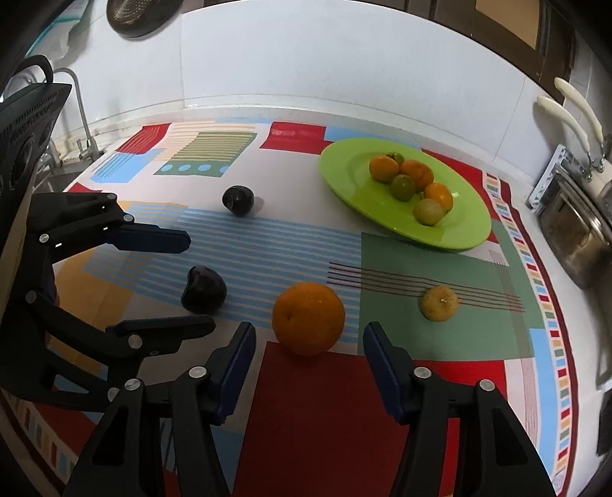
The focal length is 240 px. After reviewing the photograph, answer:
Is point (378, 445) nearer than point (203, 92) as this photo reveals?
Yes

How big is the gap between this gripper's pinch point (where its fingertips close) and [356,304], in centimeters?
4.3

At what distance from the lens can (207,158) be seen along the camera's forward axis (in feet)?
0.889

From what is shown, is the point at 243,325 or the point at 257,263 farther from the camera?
the point at 257,263

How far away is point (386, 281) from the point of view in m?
0.172

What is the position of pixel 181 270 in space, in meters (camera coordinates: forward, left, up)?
(0.161, 0.098, -0.005)

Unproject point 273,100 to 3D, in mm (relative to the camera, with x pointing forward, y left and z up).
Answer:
(315, 58, 265)

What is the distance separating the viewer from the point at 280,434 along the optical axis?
0.101 meters

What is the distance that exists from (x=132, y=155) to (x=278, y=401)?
42.1 centimetres

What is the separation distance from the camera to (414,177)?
8.97 inches

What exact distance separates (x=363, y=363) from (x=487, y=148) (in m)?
0.426

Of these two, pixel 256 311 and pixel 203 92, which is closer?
pixel 256 311

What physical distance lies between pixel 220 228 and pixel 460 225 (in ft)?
0.787

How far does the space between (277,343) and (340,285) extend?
2.40 inches

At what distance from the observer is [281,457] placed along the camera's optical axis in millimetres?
93

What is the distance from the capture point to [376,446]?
99 millimetres

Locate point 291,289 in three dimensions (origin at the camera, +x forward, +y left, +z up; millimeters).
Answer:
(125, 9, -14)

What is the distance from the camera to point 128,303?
0.447 ft

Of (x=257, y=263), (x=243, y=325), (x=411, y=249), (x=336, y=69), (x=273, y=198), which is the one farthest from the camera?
(x=336, y=69)

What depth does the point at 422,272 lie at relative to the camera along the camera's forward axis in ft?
0.597

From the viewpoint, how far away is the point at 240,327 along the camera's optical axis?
0.349ft

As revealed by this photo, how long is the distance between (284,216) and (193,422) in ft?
0.593

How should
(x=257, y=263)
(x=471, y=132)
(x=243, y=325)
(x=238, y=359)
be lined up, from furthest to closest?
1. (x=471, y=132)
2. (x=257, y=263)
3. (x=243, y=325)
4. (x=238, y=359)

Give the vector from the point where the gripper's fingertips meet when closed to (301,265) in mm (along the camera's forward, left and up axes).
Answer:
(45, 7, 34)

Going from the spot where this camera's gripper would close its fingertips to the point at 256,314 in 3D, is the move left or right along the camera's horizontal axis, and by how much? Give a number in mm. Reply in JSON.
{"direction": "left", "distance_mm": 35}

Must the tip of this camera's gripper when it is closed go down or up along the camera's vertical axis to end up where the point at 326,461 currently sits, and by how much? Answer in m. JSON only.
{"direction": "down", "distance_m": 0.070}

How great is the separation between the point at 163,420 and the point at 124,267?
0.130 meters
